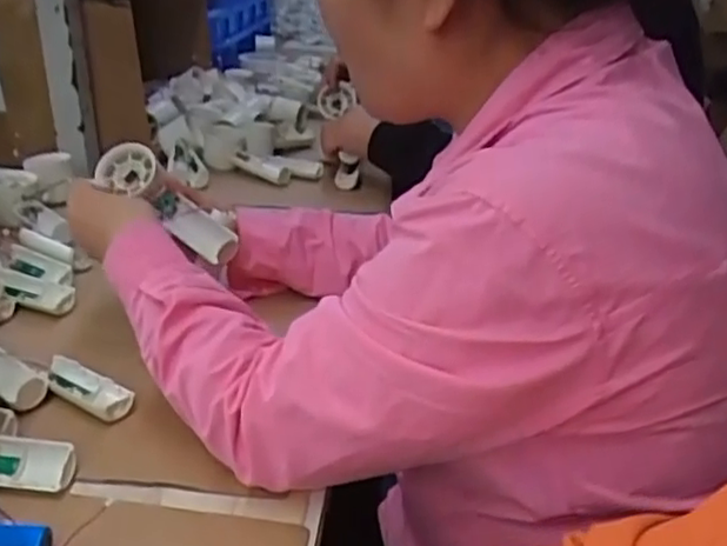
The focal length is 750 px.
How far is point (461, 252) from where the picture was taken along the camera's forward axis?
382mm

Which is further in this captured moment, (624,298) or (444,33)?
(444,33)

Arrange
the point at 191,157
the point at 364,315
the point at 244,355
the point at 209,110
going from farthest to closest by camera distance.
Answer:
the point at 209,110
the point at 191,157
the point at 244,355
the point at 364,315

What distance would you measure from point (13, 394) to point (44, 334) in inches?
4.44

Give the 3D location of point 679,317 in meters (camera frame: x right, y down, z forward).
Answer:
(0.165, 0.023, 0.394)

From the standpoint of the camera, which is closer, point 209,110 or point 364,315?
point 364,315

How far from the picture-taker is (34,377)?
0.578m

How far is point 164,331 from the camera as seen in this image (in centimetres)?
50.9

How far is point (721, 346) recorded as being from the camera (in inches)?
16.07

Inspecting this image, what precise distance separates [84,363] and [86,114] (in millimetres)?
528

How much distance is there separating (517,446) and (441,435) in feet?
0.162

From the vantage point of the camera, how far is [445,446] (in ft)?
1.422

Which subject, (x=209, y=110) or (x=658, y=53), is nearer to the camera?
(x=658, y=53)

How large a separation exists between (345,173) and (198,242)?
1.350 ft

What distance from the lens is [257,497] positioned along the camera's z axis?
19.85 inches

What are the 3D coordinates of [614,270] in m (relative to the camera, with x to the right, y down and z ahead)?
(0.126, -0.001, 0.377)

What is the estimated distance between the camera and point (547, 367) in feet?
1.277

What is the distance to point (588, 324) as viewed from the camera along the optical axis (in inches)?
15.05

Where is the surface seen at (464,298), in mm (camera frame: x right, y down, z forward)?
(51, 13, 382)

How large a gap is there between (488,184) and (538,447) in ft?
0.518

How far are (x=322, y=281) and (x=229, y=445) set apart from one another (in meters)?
0.306

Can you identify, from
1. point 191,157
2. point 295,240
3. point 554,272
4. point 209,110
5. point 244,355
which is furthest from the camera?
point 209,110

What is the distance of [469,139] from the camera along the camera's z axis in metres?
0.452
